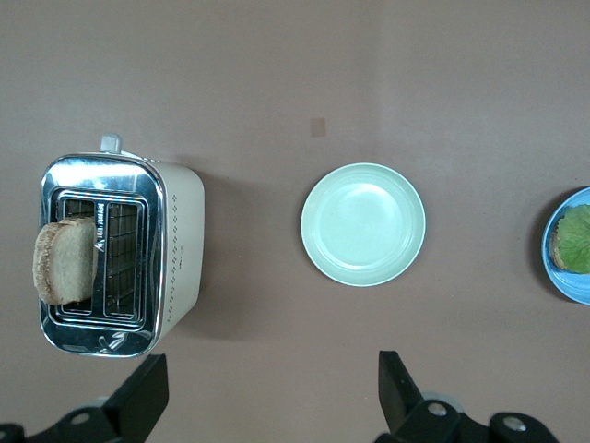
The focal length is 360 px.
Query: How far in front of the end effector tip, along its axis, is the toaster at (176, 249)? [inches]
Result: 11.9in
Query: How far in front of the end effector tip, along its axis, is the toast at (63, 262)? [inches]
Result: 9.3in
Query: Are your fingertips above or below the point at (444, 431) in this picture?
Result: above
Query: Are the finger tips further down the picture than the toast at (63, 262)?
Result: yes
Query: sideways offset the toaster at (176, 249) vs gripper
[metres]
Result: left by 0.148m
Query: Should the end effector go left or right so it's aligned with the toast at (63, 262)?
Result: left
